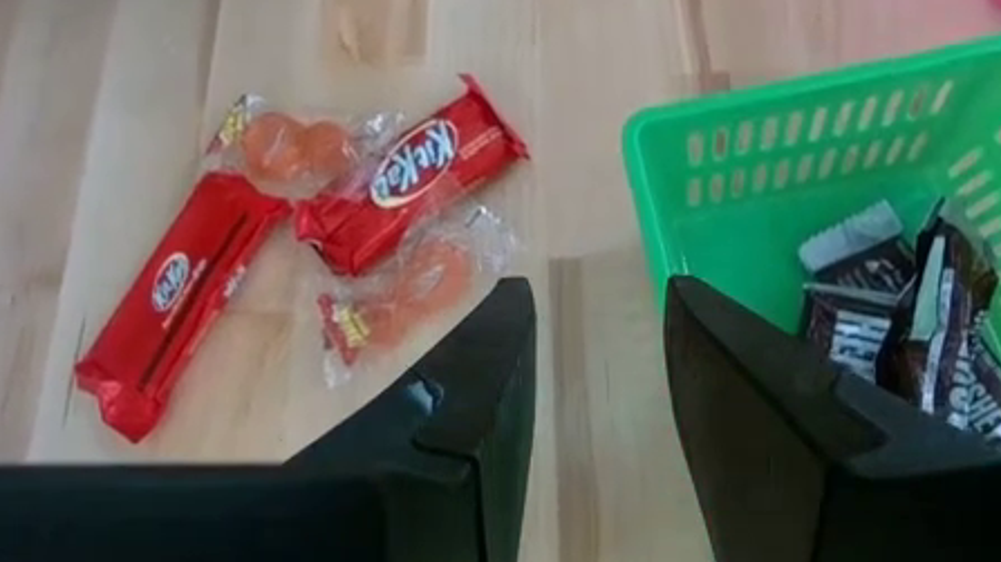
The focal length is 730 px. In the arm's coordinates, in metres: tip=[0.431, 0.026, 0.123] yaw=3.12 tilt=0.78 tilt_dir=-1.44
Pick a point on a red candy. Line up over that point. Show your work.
Red candy: at (457, 148)
Going straight down, the gripper lands at: (646, 417)
Gap right in the picture ≈ -0.058 m
Gap up in the picture ≈ 0.086 m
Picture right, in the arm's axes = (cos(yaw), sin(yaw)) = (cos(3.12), sin(3.12)) = (-1.000, 0.022)
Picture up, in the arm's axes = (-sin(yaw), cos(yaw)) = (-0.022, -1.000)
Move = gap right × picture right + gap up × picture up = -0.058 × (-1.000, 0.022) + 0.086 × (-0.022, -1.000) = (0.056, -0.087) m
New position = tip + move = (0.431, 0.026) + (0.056, -0.087) = (0.487, -0.061) m
Distance to move = √(0.056² + (-0.087)²) = 0.103 m
Lined up to begin with (within 0.02 m)? 0.103 ≥ 0.02, so no
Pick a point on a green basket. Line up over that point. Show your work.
Green basket: at (957, 122)
Going straight down, the gripper lands at: (646, 417)
Gap right in the picture ≈ 0.094 m
Gap up in the picture ≈ 0.077 m
Picture right, in the arm's axes = (cos(yaw), sin(yaw)) = (cos(3.12), sin(3.12)) = (-1.000, 0.022)
Picture up, in the arm's axes = (-sin(yaw), cos(yaw)) = (-0.022, -1.000)
Move = gap right × picture right + gap up × picture up = 0.094 × (-1.000, 0.022) + 0.077 × (-0.022, -1.000) = (-0.096, -0.075) m
New position = tip + move = (0.431, 0.026) + (-0.096, -0.075) = (0.335, -0.049) m
Distance to move = √((-0.096)² + (-0.075)²) = 0.122 m
Lined up to begin with (within 0.02 m)? 0.122 ≥ 0.02, so no
